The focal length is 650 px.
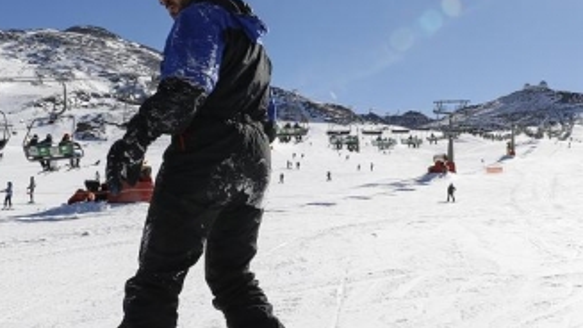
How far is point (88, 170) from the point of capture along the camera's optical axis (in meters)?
44.0

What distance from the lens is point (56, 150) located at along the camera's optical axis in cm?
2604

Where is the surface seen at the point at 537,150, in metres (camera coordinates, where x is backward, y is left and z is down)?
(-64.87, -24.15, -1.42)

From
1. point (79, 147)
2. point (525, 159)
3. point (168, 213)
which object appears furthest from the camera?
point (525, 159)

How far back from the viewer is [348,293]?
565 centimetres

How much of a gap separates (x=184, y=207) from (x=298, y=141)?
76.0m

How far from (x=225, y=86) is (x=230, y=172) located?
0.35 m

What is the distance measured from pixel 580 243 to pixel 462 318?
17.0ft

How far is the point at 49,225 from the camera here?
14275 millimetres

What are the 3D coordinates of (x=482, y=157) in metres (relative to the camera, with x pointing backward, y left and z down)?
(-60.57, -17.49, -0.67)

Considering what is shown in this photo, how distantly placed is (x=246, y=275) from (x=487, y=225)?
32.3 ft

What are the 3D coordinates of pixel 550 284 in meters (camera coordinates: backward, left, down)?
(-5.74, -2.22, 1.03)

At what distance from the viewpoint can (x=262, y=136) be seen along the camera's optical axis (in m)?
2.94

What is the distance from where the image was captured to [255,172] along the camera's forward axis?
2.77 metres

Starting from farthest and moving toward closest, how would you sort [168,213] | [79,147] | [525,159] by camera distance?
[525,159]
[79,147]
[168,213]

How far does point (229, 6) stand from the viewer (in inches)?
107

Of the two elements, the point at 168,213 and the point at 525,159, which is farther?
the point at 525,159

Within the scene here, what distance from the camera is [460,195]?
26.3 meters

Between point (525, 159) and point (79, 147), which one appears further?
point (525, 159)

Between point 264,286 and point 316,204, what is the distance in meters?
13.7

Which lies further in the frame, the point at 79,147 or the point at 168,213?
the point at 79,147

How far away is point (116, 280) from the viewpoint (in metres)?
6.65

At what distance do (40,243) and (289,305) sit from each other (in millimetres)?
6728
